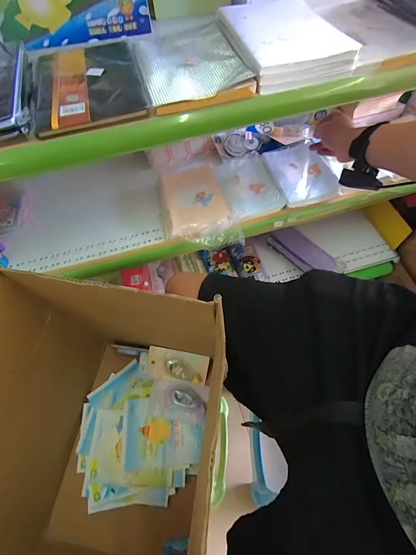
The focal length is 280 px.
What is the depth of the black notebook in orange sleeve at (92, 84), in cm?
40.9
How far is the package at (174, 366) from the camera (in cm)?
70.0
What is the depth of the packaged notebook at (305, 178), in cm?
67.5
